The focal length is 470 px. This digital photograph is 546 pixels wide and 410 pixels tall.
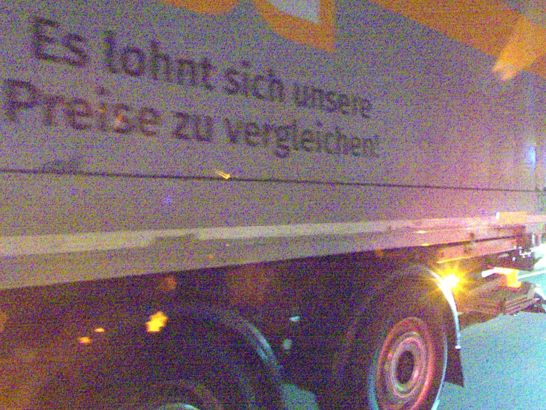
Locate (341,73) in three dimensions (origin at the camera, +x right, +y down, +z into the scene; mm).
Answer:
(342, -631, 2334)

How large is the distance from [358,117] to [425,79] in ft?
2.24

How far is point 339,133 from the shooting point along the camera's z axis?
220cm

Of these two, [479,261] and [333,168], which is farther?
[479,261]

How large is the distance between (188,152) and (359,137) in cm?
95

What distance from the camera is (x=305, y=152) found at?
214 centimetres

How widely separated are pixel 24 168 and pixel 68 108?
0.22 m

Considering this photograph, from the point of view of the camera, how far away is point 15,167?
4.41ft

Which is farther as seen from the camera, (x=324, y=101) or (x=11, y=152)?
(x=324, y=101)

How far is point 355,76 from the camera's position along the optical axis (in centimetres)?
242

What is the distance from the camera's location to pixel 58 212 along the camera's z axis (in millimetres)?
1414

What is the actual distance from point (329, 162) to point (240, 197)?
0.65 meters

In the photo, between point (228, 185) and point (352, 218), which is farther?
point (352, 218)

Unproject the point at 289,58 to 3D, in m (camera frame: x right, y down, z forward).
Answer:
(0.07, -0.60, 2.00)

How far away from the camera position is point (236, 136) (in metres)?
2.01

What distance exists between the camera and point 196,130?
1.84 m

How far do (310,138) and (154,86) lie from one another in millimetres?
894

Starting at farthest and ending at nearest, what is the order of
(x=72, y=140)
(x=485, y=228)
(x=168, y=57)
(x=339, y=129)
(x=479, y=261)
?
(x=479, y=261) > (x=485, y=228) > (x=339, y=129) > (x=168, y=57) > (x=72, y=140)

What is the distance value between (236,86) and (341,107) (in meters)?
0.69

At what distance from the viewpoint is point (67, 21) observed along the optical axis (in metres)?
1.50

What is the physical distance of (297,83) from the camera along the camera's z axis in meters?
2.10

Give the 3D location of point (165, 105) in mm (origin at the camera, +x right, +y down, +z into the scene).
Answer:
(-375, -336, 1665)

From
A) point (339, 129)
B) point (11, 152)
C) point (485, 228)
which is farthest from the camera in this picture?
point (485, 228)
